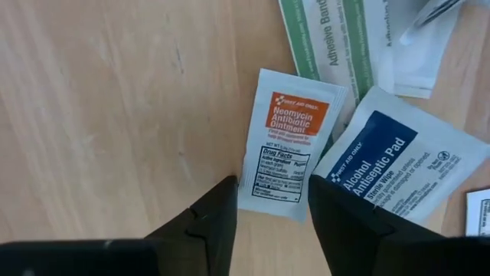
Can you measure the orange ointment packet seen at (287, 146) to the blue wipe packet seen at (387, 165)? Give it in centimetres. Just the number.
4.4
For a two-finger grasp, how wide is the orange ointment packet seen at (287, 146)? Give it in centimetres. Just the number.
3.1
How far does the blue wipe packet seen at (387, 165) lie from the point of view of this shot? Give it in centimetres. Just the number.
10.5
